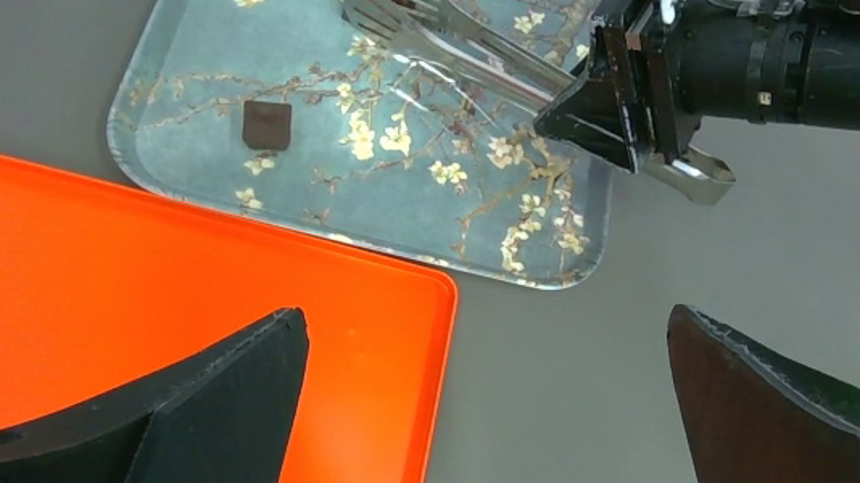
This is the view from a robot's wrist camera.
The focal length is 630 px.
Take the orange tray located at [136, 279] as the reference point: in the frame, is the dark square located at [268, 119] up or down from it?
[1] down [2] up
=> [2] up
So in this shot, is the orange tray located at [136, 279] right or left of the dark square located at [268, 119]?
[1] right [2] left
=> [2] left
Relative to the orange tray located at [136, 279], tell me if the blue blossom-patterned tray located at [406, 163] is right or left in the image.
[1] right [2] left
=> [1] right
In the image, does the blue blossom-patterned tray located at [406, 163] appear up or down from the orange tray located at [136, 279]?
[1] up [2] down
=> [1] up
